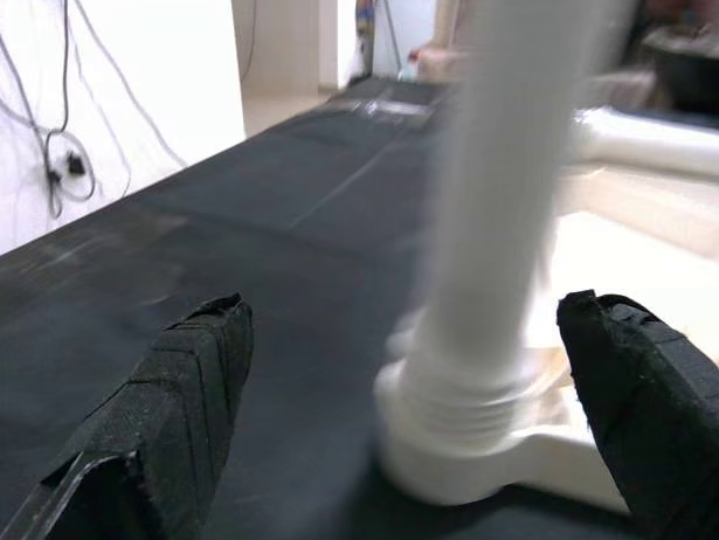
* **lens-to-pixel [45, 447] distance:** 8in.
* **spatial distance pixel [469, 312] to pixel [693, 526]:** 3in.
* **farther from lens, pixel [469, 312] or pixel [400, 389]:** Pixel [400, 389].
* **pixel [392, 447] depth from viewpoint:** 7in.
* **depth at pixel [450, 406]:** 6in.
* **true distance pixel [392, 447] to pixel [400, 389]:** 1in.
